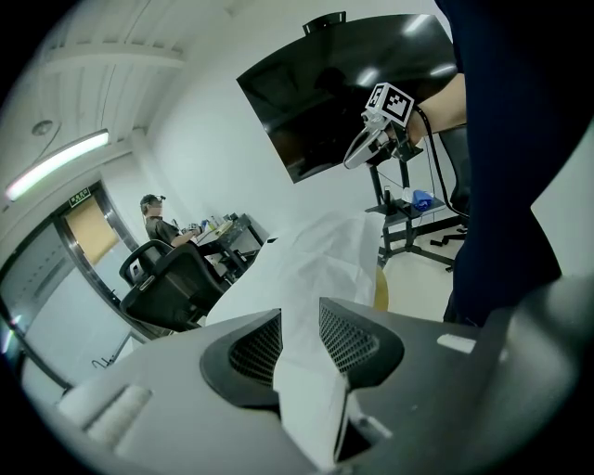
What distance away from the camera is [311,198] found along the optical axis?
129.3cm

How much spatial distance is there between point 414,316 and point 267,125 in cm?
148.9

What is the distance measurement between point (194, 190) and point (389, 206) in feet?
6.903

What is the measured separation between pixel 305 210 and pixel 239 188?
740mm

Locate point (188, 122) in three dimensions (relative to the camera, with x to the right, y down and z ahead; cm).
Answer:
(-121.0, -120.5, 104.9)

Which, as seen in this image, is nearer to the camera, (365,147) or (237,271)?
(365,147)

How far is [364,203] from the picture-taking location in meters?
1.200

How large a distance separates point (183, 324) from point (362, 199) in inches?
62.88

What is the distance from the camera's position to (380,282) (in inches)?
14.36

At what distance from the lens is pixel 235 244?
1854 mm

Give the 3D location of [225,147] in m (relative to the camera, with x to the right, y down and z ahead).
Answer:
(-0.734, -0.848, 1.162)

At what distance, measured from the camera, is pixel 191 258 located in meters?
0.584

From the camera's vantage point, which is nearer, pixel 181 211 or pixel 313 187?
pixel 313 187

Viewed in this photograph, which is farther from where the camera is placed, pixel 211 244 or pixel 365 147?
pixel 211 244

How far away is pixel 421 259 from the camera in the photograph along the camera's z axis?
3.238 feet

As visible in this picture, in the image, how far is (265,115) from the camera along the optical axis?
1.962 ft

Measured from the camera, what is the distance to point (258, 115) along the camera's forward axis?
0.603 meters
